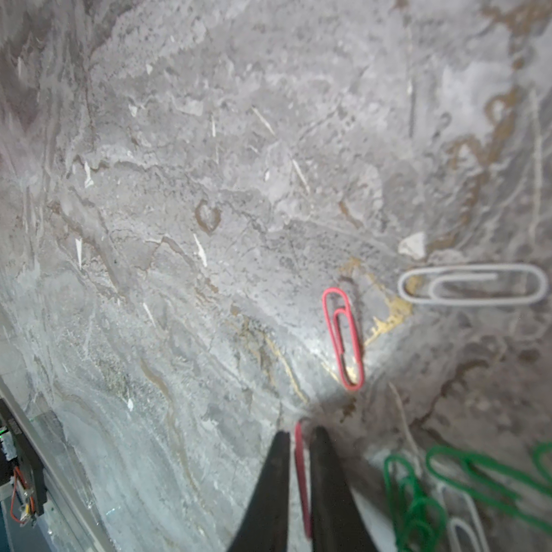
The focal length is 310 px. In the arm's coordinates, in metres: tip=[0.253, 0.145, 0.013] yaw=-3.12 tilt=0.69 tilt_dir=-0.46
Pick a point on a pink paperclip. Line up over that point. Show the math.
Pink paperclip: pixel (331, 290)
Spot straight below the gripper: (315, 437)
Gap right in the picture ≈ 0.005 m
Gap up in the picture ≈ 0.046 m
Picture right, in the arm's axes = (cos(yaw), sin(yaw)) = (cos(-3.12), sin(-3.12)) = (-1.000, -0.022)
Picture up, in the arm's axes = (-sin(yaw), cos(yaw)) = (0.022, -1.000)
Move = gap right × picture right + gap up × picture up = 0.005 × (-1.000, -0.022) + 0.046 × (0.022, -1.000) = (-0.004, -0.046) m
New position = tip + move = (0.253, 0.145) + (-0.004, -0.046) = (0.249, 0.099) m
Distance to move = √((-0.004)² + (-0.046)²) = 0.046 m
Lined up already (within 0.02 m)? 0.046 ≥ 0.02, so no
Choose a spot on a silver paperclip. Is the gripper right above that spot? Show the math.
Silver paperclip: pixel (463, 273)
Spot straight below the gripper: (315, 437)
Gap right in the picture ≈ 0.039 m
Gap up in the picture ≈ 0.054 m
Picture right, in the arm's axes = (cos(yaw), sin(yaw)) = (cos(-3.12), sin(-3.12)) = (-1.000, -0.022)
Picture up, in the arm's axes = (-sin(yaw), cos(yaw)) = (0.022, -1.000)
Move = gap right × picture right + gap up × picture up = 0.039 × (-1.000, -0.022) + 0.054 × (0.022, -1.000) = (-0.038, -0.055) m
New position = tip + move = (0.253, 0.145) + (-0.038, -0.055) = (0.215, 0.090) m
Distance to move = √((-0.038)² + (-0.055)²) = 0.067 m
Lined up (within 0.02 m)? 0.067 ≥ 0.02, so no
